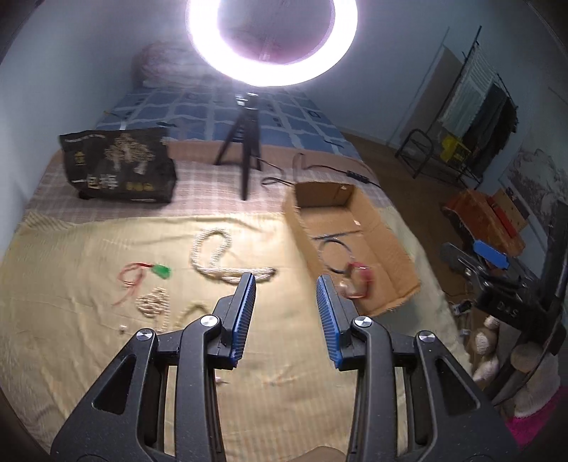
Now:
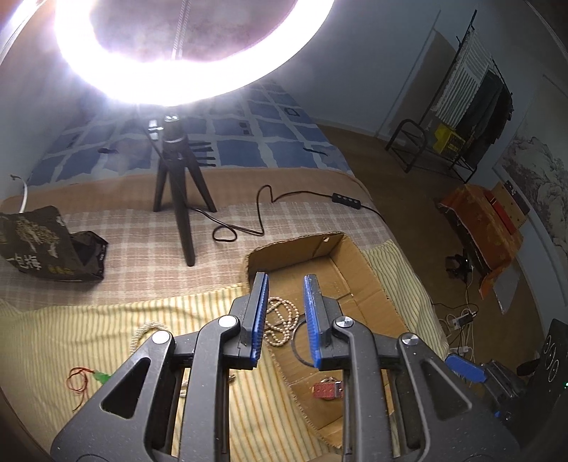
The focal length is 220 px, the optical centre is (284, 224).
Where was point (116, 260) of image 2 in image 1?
[185, 190]
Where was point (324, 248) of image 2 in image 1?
[341, 196]
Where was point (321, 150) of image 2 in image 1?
[339, 143]
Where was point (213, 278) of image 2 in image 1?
[262, 207]
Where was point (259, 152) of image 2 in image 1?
[290, 139]
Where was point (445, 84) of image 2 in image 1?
[451, 96]
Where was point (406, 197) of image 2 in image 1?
[412, 198]
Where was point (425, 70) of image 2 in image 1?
[434, 84]
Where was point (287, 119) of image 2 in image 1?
[310, 119]
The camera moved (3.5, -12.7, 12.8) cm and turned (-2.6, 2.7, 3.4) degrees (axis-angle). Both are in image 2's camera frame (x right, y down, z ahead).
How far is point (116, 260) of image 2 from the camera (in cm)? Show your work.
Match in image 1: (185, 190)
Lens distortion: too large to triangulate
Depth ≈ 25.8 cm
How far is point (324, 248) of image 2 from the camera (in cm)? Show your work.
Match in image 1: (341, 196)
Lens distortion: small
With the camera's turn undone = (341, 196) rotated by (2.6, -2.7, -3.4) degrees = (328, 183)
Shift in y = 183 - 248 = -65 px
Pixels from centre = 183 - 224 = -41 px
Depth = (focal length · move down - pixels from centre · move ahead) / shift = (220 · (-12.7) - (-41) · 12.8) / (-65) = (-2794 - (-524.8)) / (-65) = -2269.2 / (-65) = 34.9 cm
